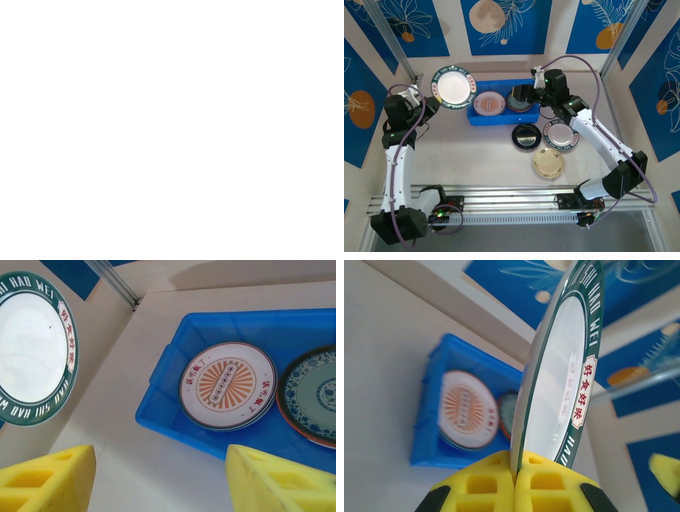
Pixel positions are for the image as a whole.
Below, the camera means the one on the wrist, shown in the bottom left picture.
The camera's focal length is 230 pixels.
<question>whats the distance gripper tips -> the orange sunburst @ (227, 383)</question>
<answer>35.3 centimetres</answer>
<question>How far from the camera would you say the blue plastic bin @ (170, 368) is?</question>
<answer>45.0 centimetres</answer>
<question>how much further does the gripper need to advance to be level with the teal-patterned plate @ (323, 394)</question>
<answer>21.5 centimetres</answer>
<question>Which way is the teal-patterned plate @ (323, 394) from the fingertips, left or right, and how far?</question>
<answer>right: 23.6 centimetres</answer>
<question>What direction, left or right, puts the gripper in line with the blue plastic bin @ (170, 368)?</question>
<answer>right</answer>
